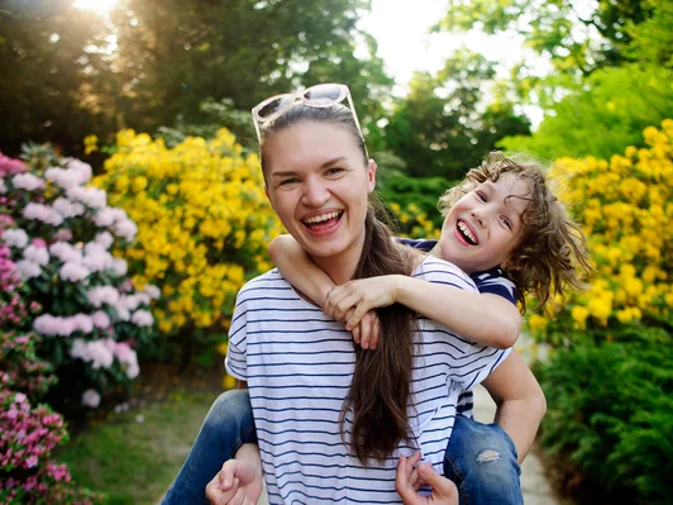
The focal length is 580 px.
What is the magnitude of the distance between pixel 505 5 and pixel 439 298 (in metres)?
8.97

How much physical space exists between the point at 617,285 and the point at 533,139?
2.49m

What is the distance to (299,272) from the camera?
1.42 meters

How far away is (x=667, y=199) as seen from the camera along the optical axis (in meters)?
3.51

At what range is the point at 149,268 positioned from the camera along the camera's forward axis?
435 cm

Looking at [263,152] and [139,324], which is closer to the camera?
[263,152]

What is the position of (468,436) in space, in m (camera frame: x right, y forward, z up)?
(0.30, 1.32, -0.42)

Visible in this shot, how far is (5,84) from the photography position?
5.03 metres

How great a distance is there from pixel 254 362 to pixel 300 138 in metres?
0.54

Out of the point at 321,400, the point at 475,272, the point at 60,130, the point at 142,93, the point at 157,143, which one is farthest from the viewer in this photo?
the point at 142,93

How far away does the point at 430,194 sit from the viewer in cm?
1030

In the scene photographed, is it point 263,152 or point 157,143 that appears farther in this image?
point 157,143

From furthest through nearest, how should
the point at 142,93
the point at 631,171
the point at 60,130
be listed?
the point at 142,93 → the point at 60,130 → the point at 631,171

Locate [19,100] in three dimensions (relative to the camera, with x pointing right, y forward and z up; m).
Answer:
(-3.16, 5.74, 1.51)

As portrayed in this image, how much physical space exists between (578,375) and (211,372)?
328 centimetres

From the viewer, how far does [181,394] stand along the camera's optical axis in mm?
4920

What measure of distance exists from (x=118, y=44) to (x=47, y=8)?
351cm

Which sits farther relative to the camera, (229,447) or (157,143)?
(157,143)

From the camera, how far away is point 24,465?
2.44 meters

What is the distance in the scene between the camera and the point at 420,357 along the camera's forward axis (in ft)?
4.29

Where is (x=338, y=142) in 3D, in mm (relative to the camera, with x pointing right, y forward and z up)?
(4, 1344, 257)

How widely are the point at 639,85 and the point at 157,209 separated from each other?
3.52 m

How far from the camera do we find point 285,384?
1.33 metres
